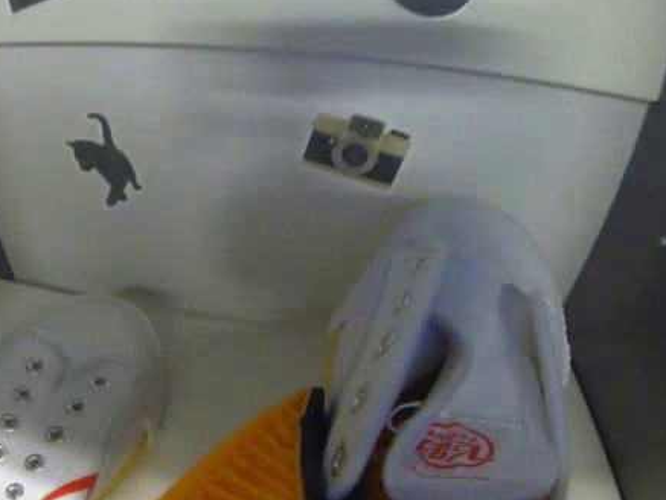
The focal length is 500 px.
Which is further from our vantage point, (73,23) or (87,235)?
(87,235)

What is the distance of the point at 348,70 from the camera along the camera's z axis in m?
0.20

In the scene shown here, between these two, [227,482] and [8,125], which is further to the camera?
[8,125]

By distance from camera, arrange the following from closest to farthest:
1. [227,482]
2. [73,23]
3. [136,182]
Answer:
[227,482], [73,23], [136,182]

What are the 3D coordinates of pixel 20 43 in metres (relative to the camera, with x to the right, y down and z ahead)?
(-0.152, -0.107, 0.185)

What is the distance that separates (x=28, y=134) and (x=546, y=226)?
0.906 ft

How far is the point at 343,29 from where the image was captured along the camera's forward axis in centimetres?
18.4

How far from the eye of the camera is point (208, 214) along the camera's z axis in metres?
0.25

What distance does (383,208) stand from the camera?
24.0 centimetres

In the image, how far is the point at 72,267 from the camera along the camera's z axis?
0.28 metres

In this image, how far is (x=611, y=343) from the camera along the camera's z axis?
0.730 ft

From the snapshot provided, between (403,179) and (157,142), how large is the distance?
0.386 feet

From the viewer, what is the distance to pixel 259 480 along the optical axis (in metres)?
0.10

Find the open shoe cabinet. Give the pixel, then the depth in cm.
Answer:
(270, 205), 24.2 cm

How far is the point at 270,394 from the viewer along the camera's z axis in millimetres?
244

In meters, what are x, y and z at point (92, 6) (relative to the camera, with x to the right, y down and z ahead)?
(-0.108, -0.118, 0.176)

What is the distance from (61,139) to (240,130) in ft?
0.31

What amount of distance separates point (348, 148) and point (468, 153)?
5.5 centimetres
